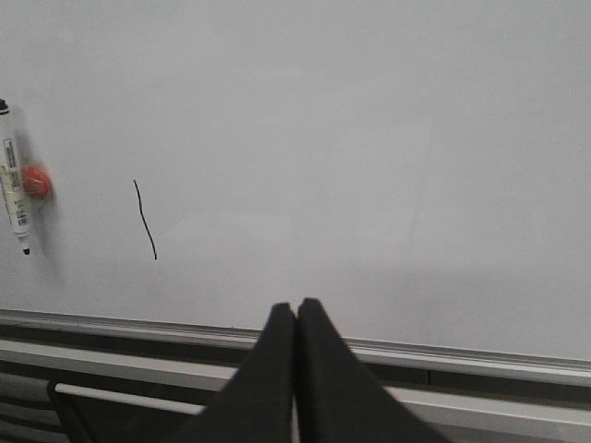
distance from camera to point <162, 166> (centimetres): 34.0
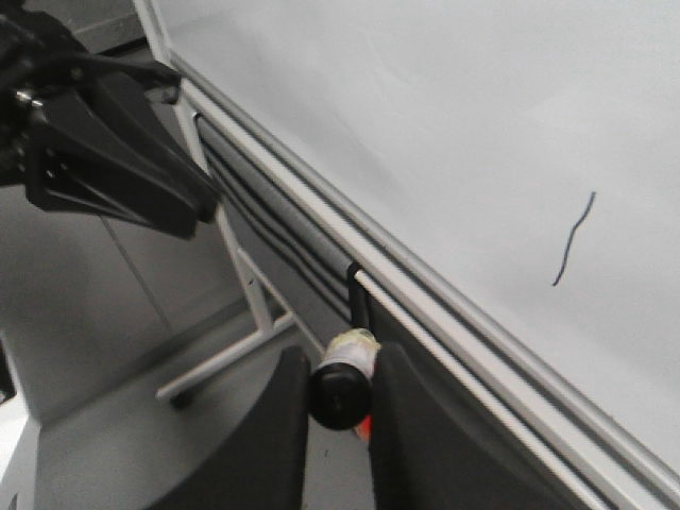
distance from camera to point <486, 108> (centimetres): 26.5
